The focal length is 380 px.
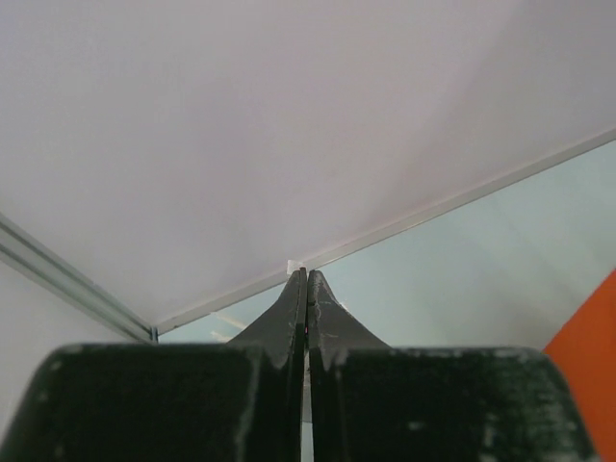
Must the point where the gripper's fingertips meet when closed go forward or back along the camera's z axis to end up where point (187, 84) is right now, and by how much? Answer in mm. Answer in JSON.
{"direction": "forward", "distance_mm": 268}

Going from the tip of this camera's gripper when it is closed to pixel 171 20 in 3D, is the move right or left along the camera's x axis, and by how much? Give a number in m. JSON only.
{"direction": "left", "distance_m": 0.137}

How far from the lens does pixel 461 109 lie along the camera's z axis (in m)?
0.578

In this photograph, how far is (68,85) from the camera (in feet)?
1.244

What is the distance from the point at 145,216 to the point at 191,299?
0.723ft

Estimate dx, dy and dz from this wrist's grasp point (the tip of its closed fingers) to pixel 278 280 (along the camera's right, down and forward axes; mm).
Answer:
(-59, 70, 556)

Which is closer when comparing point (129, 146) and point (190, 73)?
point (190, 73)

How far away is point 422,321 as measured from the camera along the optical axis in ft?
1.943

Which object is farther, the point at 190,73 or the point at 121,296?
the point at 121,296

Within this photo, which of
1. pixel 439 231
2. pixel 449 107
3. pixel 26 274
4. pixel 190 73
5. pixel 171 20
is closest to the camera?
pixel 171 20

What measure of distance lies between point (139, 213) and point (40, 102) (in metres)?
0.176

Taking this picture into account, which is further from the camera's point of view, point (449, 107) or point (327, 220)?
point (327, 220)

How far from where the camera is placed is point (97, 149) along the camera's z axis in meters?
0.436

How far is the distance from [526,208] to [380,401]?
2.472 feet

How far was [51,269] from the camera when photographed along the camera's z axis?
0.514 m

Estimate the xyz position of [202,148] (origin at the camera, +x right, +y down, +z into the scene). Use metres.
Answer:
(-0.139, -0.109, 0.480)

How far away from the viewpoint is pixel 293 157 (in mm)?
537

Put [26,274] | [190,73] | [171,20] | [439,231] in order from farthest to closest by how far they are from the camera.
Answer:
[439,231], [26,274], [190,73], [171,20]

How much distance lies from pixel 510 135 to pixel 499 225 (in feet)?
0.529

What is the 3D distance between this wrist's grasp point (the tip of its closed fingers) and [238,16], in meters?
0.347

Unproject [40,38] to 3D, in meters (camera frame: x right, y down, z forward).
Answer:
(-0.252, -0.182, 0.347)

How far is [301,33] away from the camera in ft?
1.374

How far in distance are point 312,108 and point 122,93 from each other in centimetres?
22.3

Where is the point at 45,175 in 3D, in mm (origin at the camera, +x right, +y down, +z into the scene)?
(-312, -68, 437)

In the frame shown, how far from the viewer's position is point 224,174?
20.47 inches

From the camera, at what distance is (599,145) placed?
728 mm

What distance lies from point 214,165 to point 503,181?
1.812 ft
